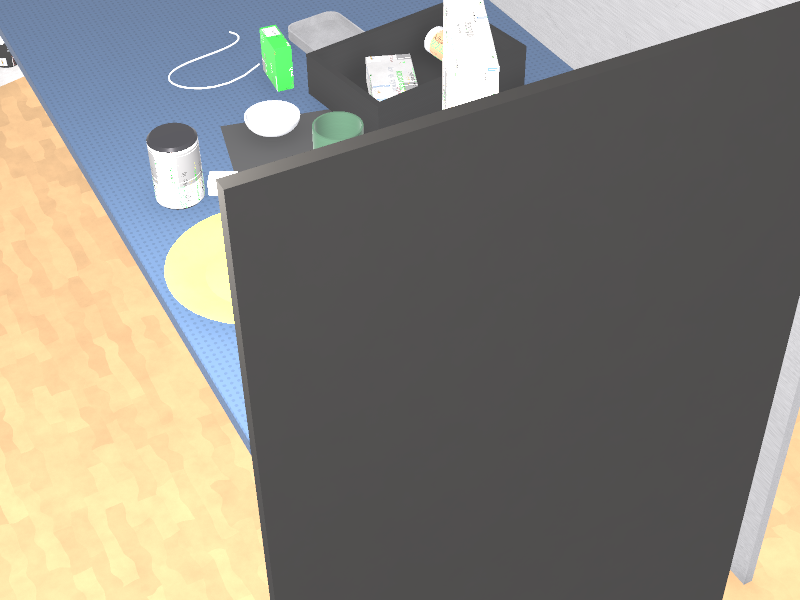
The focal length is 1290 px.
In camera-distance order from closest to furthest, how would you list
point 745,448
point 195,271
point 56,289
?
point 195,271 < point 745,448 < point 56,289

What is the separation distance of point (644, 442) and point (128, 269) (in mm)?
1675

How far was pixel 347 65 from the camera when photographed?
85.07 inches

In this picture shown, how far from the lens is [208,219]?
1869mm

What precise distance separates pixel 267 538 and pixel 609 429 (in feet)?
1.734

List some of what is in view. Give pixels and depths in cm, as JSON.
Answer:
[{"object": "can", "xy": [176, 165], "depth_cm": 186.4}, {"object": "box", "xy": [276, 58], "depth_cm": 212.1}]

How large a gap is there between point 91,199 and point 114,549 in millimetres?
1178

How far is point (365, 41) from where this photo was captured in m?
2.157

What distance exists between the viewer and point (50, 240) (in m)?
3.287

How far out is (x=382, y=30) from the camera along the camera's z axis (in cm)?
216.7

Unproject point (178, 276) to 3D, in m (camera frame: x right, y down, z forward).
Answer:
(-0.305, -0.032, 1.780)

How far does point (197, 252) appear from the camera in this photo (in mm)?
1826

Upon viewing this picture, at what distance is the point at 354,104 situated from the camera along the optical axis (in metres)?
2.043

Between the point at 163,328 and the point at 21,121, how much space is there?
3.374ft

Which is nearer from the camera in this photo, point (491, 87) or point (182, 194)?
point (491, 87)

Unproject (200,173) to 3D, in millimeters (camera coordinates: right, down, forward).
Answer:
(-294, -186, 1907)

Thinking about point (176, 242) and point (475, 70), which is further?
point (176, 242)

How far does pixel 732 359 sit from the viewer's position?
1889 millimetres
